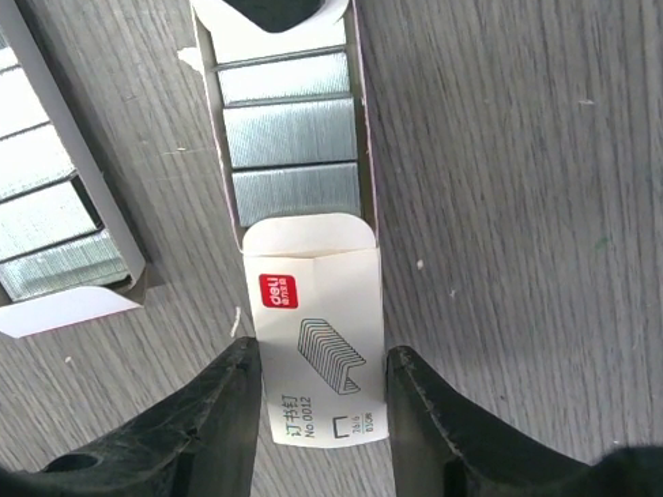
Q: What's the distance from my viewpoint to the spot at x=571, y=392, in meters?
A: 0.159
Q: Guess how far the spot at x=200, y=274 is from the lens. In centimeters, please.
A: 15.1
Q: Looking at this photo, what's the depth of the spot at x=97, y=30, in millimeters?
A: 127
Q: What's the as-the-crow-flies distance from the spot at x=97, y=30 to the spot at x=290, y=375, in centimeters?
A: 8.7
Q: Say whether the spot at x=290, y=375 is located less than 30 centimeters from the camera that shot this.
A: Yes
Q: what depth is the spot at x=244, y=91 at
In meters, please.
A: 0.115
